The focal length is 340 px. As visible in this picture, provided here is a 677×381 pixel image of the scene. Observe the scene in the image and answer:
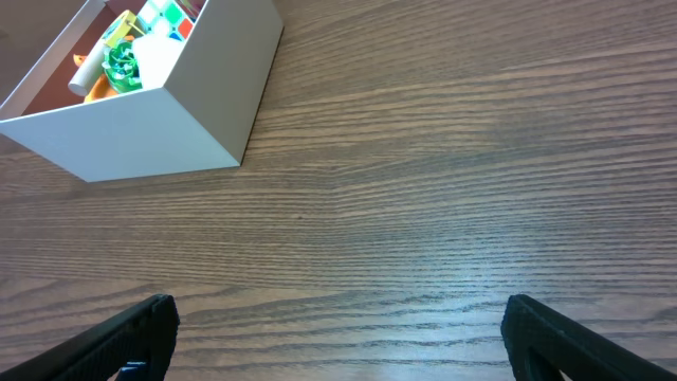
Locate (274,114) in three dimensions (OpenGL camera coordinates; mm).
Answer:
(-54, 66, -307)

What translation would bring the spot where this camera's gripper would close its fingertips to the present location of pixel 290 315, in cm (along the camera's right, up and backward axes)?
(-2.7, -4.1, -11.0)

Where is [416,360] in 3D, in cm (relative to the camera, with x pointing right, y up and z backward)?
(4.0, -8.5, -17.1)

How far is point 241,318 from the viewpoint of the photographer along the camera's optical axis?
0.215 metres

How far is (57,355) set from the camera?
0.061 metres

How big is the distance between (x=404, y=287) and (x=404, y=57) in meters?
0.193

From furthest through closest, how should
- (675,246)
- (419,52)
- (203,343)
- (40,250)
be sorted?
(40,250)
(419,52)
(203,343)
(675,246)

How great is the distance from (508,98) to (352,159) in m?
0.114

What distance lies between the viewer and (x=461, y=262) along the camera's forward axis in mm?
187

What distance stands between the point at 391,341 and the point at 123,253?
0.230 m

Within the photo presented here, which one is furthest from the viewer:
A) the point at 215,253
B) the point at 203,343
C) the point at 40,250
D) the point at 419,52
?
the point at 40,250

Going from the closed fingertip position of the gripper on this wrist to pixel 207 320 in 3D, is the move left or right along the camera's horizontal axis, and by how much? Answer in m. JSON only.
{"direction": "left", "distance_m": 0.083}

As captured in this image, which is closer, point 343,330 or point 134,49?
point 343,330

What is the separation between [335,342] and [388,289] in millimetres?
41

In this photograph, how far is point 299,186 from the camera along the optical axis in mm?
254

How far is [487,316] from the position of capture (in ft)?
0.558

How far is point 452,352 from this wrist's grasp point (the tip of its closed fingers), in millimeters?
103

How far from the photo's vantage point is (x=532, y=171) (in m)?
0.200

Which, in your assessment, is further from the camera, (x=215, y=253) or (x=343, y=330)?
(x=215, y=253)

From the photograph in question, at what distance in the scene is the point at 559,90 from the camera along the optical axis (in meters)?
0.223

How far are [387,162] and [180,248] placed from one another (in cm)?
16.9

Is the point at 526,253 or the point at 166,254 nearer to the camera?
the point at 526,253

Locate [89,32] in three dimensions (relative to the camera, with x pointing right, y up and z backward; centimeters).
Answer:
(-25.9, 16.5, -35.7)

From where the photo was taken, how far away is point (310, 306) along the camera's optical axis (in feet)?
0.668

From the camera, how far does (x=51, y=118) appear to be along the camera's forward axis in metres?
0.258

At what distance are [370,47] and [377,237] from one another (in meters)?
0.186

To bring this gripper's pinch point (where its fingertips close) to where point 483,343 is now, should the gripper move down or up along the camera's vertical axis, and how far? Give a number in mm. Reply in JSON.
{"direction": "down", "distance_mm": 40}
